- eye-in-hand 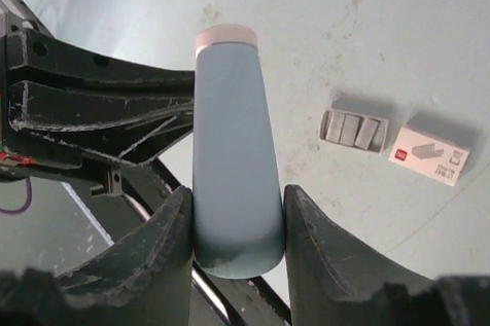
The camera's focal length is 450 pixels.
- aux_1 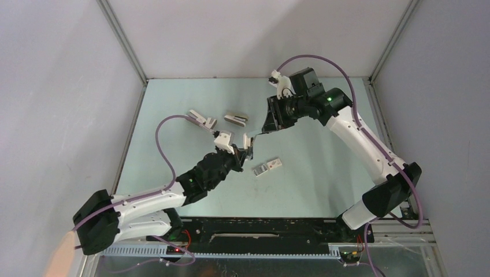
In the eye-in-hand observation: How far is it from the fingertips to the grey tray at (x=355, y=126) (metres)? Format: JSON {"answer_m": 0.255}
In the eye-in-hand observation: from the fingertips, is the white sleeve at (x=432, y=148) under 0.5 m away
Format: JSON {"answer": true}
